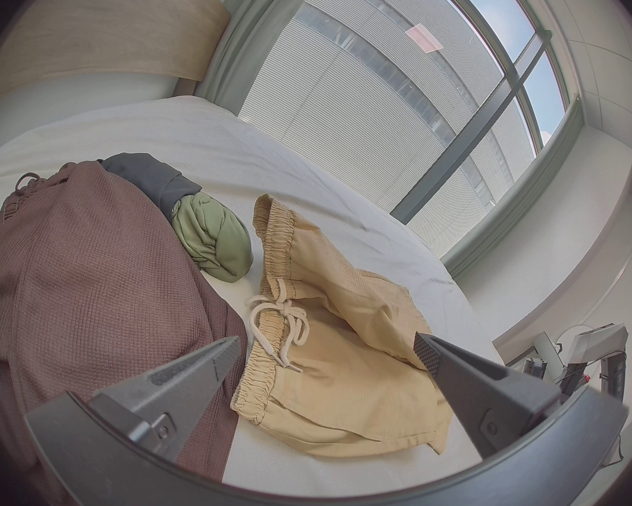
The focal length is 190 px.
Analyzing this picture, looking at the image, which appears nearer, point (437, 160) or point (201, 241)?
point (201, 241)

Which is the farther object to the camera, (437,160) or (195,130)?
(437,160)

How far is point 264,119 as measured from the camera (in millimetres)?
938

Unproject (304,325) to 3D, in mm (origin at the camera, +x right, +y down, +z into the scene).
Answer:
(-14, 87, 218)

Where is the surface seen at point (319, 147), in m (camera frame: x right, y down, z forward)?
(0.019, -0.666, 1.083)

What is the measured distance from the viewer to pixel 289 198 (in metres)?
0.459

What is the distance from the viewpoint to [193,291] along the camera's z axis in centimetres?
15.8

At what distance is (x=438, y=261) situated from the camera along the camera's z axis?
1.239 meters

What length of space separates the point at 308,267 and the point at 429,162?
4.871 ft

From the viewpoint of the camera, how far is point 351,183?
127.6cm

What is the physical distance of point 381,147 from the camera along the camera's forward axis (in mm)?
1108

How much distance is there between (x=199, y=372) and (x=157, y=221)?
0.178m

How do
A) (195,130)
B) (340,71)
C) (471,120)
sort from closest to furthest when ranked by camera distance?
(195,130) → (340,71) → (471,120)

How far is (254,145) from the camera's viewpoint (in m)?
0.616

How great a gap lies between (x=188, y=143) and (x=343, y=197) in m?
0.593

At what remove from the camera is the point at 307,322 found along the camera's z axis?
0.220 m

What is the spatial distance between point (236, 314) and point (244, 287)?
4.5 centimetres

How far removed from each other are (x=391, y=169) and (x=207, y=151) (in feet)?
3.986

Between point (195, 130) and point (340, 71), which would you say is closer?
point (195, 130)

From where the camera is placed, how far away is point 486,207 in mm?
1342

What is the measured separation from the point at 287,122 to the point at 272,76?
0.289 meters

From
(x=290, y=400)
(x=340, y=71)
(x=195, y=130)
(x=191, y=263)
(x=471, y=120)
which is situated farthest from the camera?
(x=471, y=120)

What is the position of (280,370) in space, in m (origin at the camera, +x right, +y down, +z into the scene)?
(-0.037, 0.119, 0.173)
